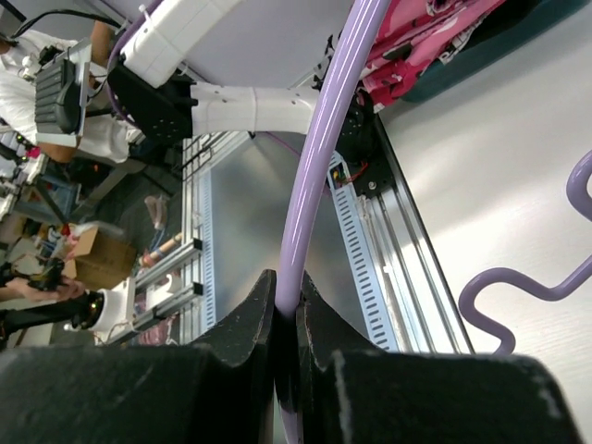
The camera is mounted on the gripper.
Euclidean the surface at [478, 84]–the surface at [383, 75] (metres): 0.155
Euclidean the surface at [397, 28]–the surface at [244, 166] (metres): 0.500
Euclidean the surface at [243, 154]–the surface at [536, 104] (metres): 0.638
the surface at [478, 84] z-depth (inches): 22.2
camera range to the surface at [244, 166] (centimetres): 90.7
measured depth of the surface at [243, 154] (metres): 0.929
